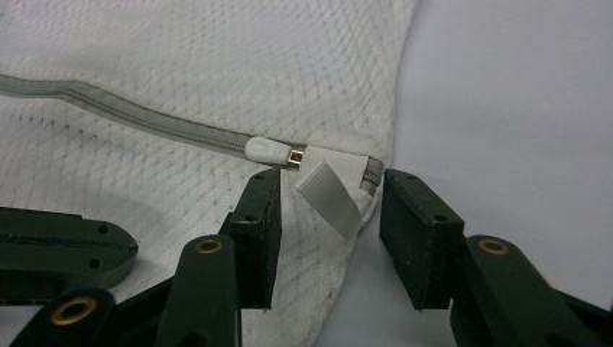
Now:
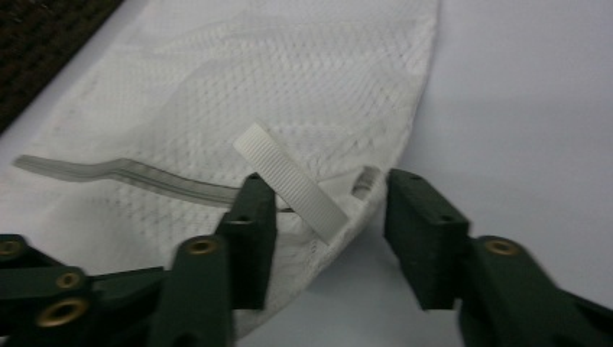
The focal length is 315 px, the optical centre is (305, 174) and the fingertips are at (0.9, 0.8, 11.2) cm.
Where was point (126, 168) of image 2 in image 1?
[79, 90]
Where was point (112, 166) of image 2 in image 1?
[61, 86]
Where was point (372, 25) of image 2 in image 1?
out of view
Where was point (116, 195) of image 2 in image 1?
[64, 118]
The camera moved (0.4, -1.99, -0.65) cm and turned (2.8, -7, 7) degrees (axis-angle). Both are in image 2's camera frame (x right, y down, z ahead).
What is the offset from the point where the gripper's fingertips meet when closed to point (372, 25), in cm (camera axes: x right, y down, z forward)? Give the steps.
Same point in image 1: out of view, so can't triangulate
Depth by eye ≈ 19.3 cm
Right of the camera = (x − centre x) × depth ÷ focal length = (372 − 305) × 19.3 ÷ 315 = 4.1 cm
Down from the camera = (y − centre y) × depth ÷ focal length = (25 − 174) × 19.3 ÷ 315 = -9.1 cm
Offset = (right, down, depth) − fingertips = (4.1, -9.1, 19.3) − (0.9, 0.8, 11.2) = (3.2, -9.9, 8.1) cm
If I closed now, would that point be between the fingertips? no
